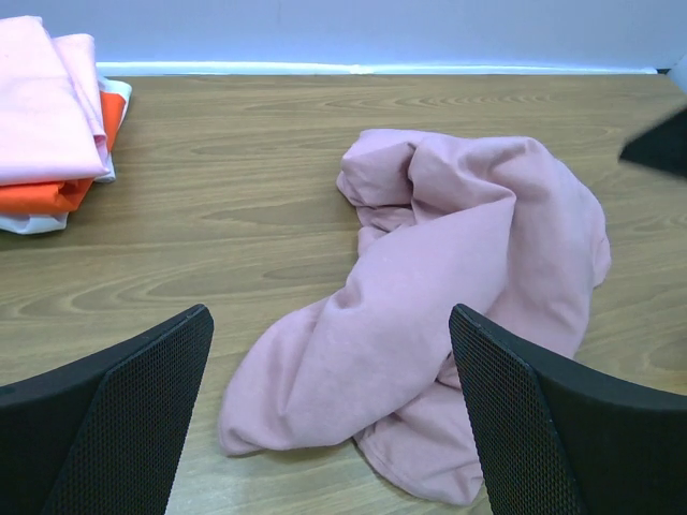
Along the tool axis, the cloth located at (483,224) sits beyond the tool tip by 0.150 meters.
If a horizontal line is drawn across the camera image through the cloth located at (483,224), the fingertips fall below it.
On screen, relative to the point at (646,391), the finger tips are higher.
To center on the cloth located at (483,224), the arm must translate right.
